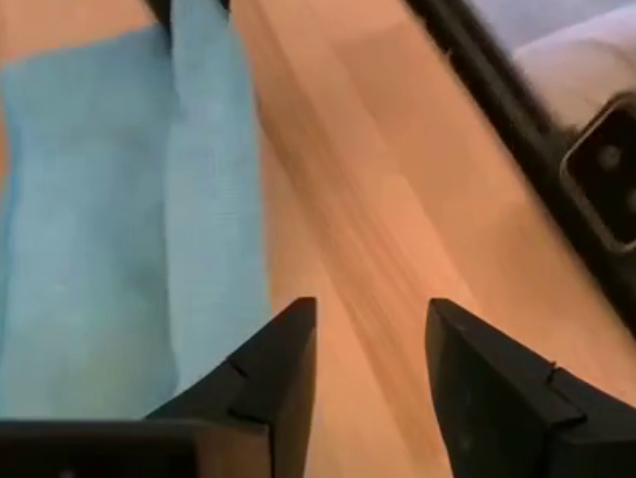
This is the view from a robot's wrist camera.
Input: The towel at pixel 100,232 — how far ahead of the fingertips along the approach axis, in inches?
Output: 3.6 inches
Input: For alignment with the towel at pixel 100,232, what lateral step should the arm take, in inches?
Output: Left 3.9 inches
